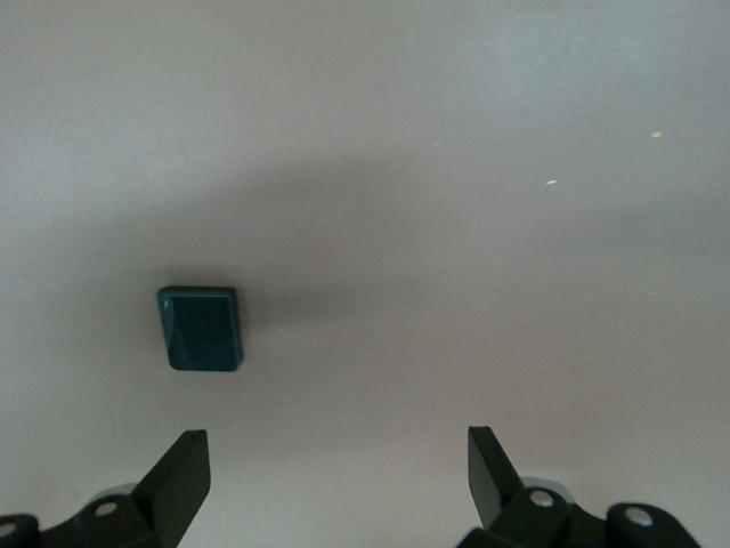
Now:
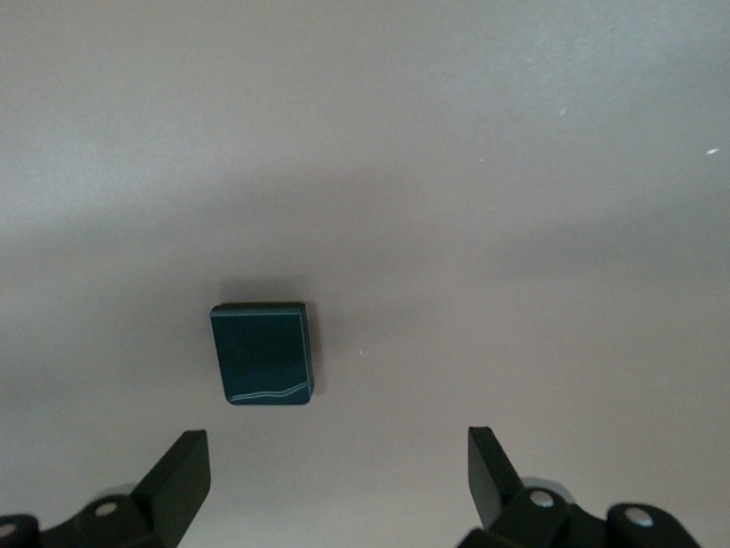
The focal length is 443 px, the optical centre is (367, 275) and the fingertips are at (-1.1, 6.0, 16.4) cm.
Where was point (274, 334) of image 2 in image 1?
[209, 313]
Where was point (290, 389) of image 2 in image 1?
[223, 359]
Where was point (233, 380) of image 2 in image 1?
[178, 351]
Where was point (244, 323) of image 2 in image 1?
[186, 303]
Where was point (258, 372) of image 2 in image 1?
[198, 344]
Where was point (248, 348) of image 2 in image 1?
[189, 324]
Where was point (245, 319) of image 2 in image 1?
[187, 299]
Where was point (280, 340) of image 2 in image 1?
[214, 318]
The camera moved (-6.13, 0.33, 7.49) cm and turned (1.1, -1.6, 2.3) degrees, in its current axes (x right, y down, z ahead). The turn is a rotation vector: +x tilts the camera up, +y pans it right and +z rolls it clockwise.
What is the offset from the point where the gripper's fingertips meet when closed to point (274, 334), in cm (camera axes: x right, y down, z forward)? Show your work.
In image 1: (209, 313)
Lens distortion: small
Without the rotation = (209, 313) rotated by (-1.1, 1.6, -2.3) degrees = (224, 327)
Shift in x = 224 − 274 = -50 px
Pixels from centre = 224 − 367 = -143 px
Depth = (focal length × move right − pixels from centre × move ahead) / shift = (443 × (-6.13) − (-143) × 7.49) / (-50) = (-2715.59 − (-1071.07)) / (-50) = -1644.52 / (-50) = 32.9 cm
Right of the camera = (x − centre x) × depth / focal length = (274 − 367) × 32.9 / 443 = -6.9 cm
Down from the camera = (y − centre y) × depth / focal length = (334 − 275) × 32.9 / 443 = 4.4 cm
From the fingertips = (right, down, depth) − fingertips = (-6.9, 4.4, 32.9) − (-1.1, 6.0, 16.4) = (-5.8, -1.6, 16.5) cm
Between the fingers? no
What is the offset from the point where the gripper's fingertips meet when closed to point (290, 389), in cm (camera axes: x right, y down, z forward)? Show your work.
In image 1: (223, 359)
Lens distortion: small
Without the rotation = (223, 359) rotated by (-1.1, 1.6, -2.3) degrees = (240, 373)
Shift in x = 240 − 290 = -50 px
Pixels from centre = 240 − 367 = -127 px
Depth = (focal length × move right − pixels from centre × move ahead) / shift = (443 × (-6.13) − (-127) × 7.49) / (-50) = (-2715.59 − (-951.23)) / (-50) = -1764.36 / (-50) = 35.3 cm
Right of the camera = (x − centre x) × depth / focal length = (290 − 367) × 35.3 / 443 = -6.1 cm
Down from the camera = (y − centre y) × depth / focal length = (389 − 275) × 35.3 / 443 = 9.1 cm
From the fingertips = (right, down, depth) − fingertips = (-6.1, 9.1, 35.3) − (-1.1, 6.0, 16.4) = (-5.0, 3.1, 18.9) cm
Between the fingers? no
